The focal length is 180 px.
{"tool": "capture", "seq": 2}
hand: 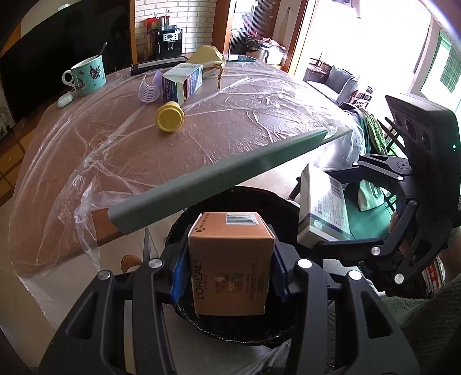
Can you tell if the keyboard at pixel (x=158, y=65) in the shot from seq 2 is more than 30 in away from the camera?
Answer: no
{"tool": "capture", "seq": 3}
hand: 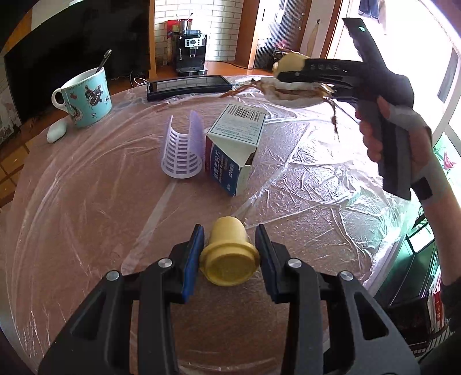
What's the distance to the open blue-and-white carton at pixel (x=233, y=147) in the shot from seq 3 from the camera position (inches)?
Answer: 5.5 in
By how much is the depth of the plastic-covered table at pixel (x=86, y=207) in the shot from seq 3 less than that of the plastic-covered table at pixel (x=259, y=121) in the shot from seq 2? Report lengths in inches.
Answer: 4.5 in
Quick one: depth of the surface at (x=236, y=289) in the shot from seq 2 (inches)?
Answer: 3.5 in
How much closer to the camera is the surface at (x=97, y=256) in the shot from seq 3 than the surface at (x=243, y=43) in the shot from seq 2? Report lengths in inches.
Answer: 49.5 in
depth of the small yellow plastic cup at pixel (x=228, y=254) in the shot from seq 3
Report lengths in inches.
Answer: 3.6 in
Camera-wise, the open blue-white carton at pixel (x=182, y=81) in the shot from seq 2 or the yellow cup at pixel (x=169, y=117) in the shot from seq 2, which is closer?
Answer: the yellow cup
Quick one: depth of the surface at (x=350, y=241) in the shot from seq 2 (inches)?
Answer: 4.0 in
